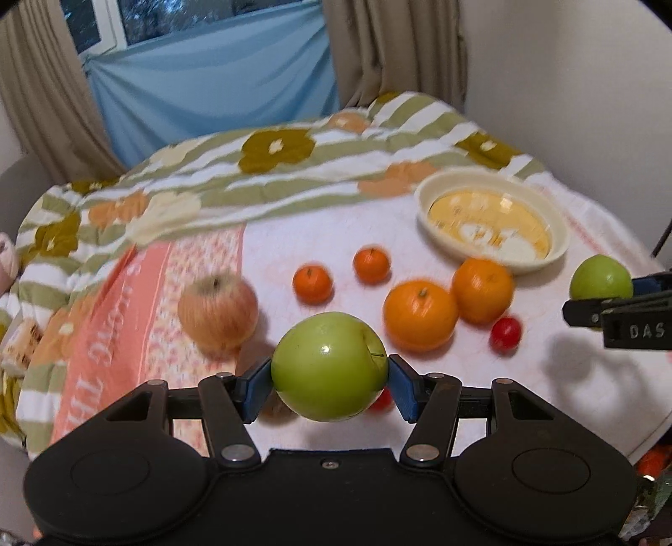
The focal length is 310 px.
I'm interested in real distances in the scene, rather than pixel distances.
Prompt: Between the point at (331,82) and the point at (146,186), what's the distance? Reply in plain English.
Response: The actual distance between the point at (331,82) and the point at (146,186) is close to 976 millimetres.

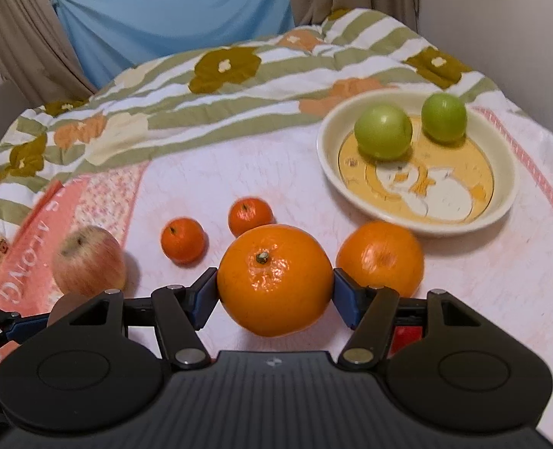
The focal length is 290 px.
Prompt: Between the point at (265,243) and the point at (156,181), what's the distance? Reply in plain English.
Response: The actual distance between the point at (265,243) and the point at (156,181) is close to 236 millimetres.

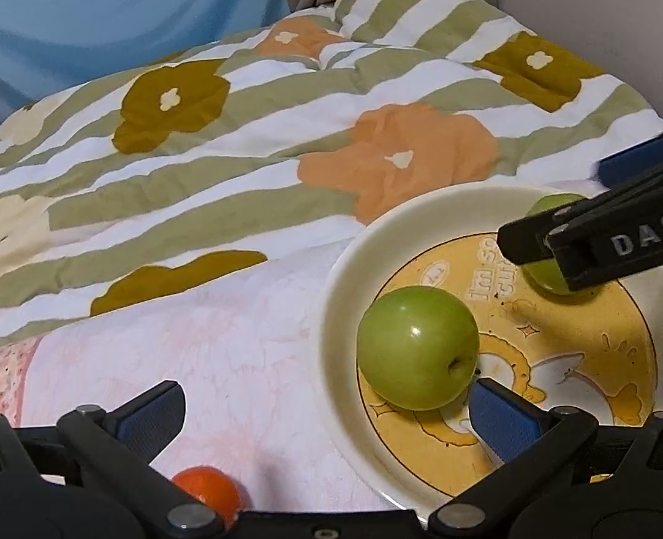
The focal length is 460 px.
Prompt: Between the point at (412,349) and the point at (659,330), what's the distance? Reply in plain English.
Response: The actual distance between the point at (412,349) and the point at (659,330) is close to 141 millimetres.

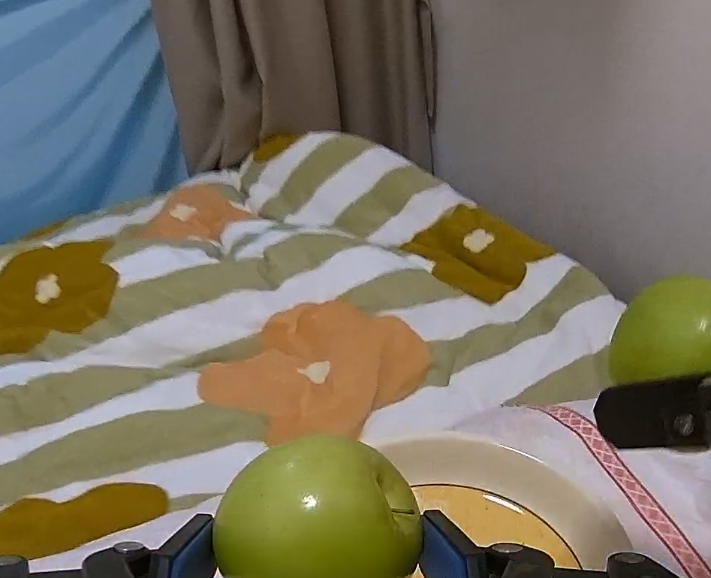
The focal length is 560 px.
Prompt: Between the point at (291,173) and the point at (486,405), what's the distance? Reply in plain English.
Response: The actual distance between the point at (291,173) and the point at (486,405) is close to 641 millimetres.

